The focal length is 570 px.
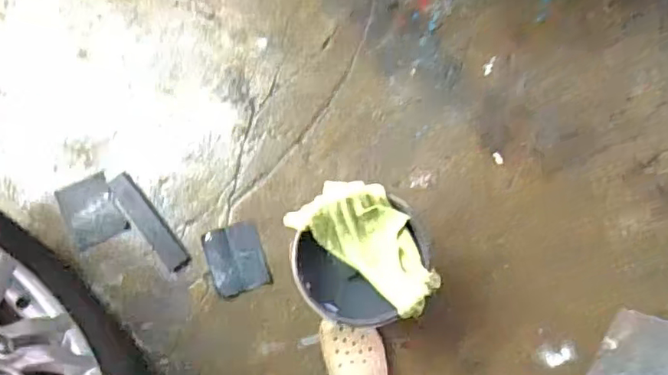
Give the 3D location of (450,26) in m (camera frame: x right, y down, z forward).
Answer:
(0.262, -0.365, 1.281)

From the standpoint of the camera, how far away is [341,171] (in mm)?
1209

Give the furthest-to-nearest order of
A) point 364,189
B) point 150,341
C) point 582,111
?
point 582,111 > point 150,341 > point 364,189

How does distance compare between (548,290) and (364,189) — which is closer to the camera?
(364,189)

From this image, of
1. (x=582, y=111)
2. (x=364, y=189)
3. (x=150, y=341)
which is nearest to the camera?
(x=364, y=189)

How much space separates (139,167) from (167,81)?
0.203 m

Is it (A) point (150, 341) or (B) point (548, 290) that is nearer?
(A) point (150, 341)

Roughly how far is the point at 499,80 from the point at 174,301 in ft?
2.787

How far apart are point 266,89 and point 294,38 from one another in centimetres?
13.2

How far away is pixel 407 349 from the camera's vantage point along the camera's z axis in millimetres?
1118

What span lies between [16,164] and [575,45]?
1287 mm

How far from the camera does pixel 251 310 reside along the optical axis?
1172 millimetres

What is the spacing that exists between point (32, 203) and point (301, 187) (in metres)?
0.572

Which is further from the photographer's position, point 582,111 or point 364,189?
point 582,111

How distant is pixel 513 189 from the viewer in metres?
1.199

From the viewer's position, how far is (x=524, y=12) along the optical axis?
1281 mm

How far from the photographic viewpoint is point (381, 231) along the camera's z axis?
0.979m

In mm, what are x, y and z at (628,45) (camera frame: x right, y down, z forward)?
(685, -330, 1317)

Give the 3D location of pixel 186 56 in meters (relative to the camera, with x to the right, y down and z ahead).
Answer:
(-0.328, -0.292, 1.260)

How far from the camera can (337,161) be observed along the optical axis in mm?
1211

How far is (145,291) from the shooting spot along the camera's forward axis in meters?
1.176

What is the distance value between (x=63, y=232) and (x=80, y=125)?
0.239 m

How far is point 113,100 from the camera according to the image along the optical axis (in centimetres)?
125.2
